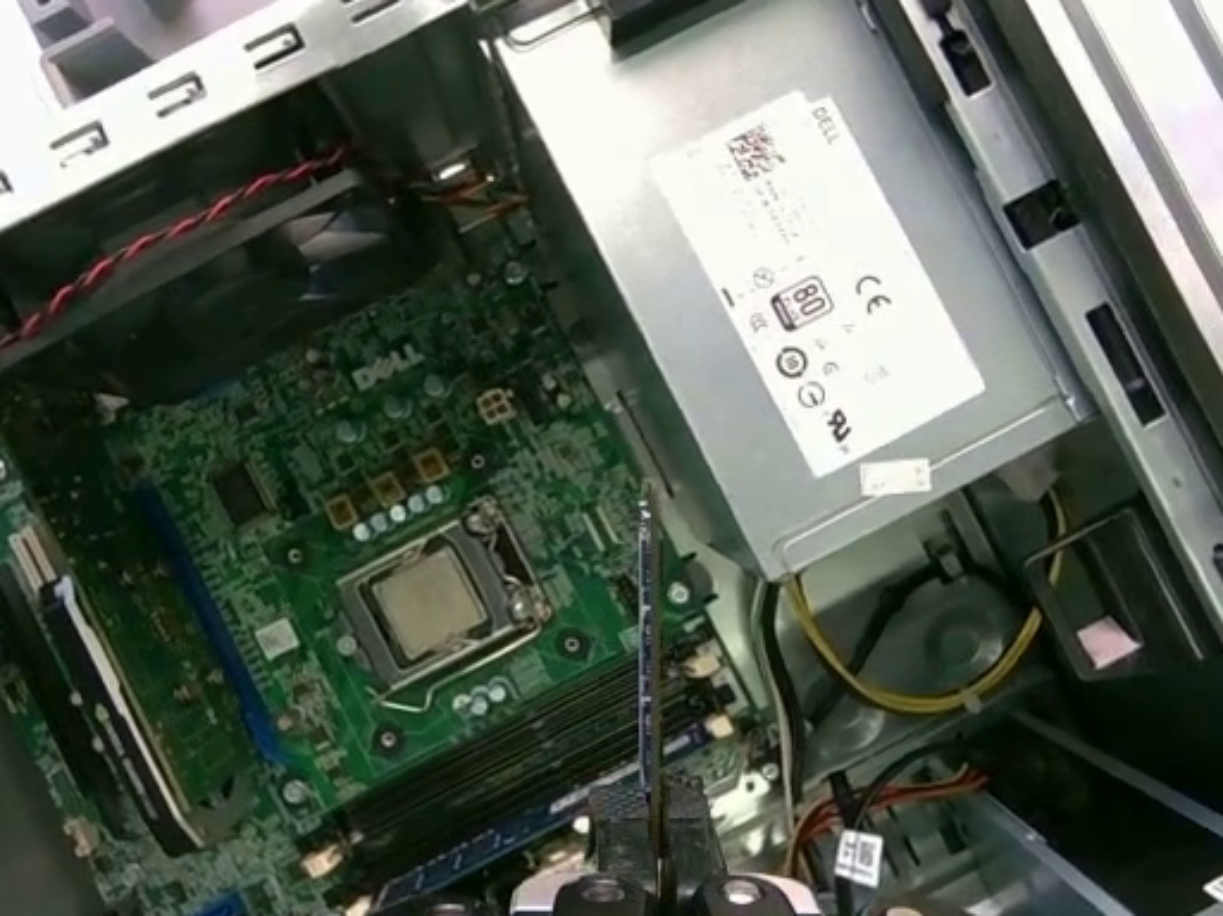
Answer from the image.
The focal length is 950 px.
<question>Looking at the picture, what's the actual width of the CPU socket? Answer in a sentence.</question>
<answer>To fit around the CPU socket, the fingers should spread 6.7 centimetres.</answer>
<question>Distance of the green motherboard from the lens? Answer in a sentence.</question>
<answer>The camera sees the green motherboard at a depth of 34.3 centimetres.</answer>
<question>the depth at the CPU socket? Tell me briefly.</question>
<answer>The scene depth at the CPU socket is 33.9 centimetres.</answer>
